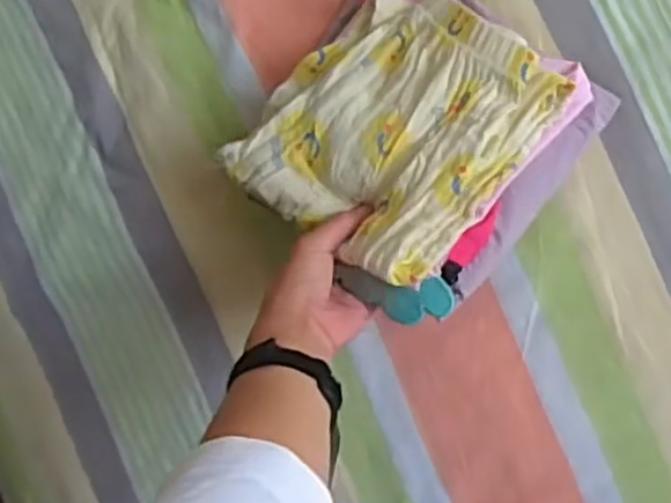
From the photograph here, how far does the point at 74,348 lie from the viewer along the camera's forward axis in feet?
2.745

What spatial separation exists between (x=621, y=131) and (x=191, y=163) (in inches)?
15.65

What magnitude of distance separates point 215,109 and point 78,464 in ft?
1.181

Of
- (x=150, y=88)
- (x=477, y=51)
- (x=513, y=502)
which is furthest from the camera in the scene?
(x=150, y=88)

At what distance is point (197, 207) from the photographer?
0.791 metres

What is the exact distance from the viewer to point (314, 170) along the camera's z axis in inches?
25.77

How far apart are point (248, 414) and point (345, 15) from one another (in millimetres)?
373

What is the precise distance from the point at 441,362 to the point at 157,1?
0.427 meters

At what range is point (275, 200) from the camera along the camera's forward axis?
2.135 ft

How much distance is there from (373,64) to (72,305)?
38.9cm

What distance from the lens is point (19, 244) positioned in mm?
855

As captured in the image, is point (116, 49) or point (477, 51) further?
point (116, 49)

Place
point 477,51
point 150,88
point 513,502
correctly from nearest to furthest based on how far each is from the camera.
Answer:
point 477,51
point 513,502
point 150,88

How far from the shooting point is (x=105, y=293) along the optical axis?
0.823 m

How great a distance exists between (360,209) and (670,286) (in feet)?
0.880

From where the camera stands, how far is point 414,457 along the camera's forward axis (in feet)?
2.450

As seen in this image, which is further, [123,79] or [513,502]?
[123,79]

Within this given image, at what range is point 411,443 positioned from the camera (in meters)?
0.745

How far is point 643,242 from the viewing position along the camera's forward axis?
0.656 metres

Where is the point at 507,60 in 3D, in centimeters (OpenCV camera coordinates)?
(13.2, -14.6, 59.9)

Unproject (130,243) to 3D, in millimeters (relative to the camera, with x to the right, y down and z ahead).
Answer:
(-188, -10, 813)

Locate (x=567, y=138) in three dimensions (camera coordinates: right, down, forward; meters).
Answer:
(0.188, -0.092, 0.628)
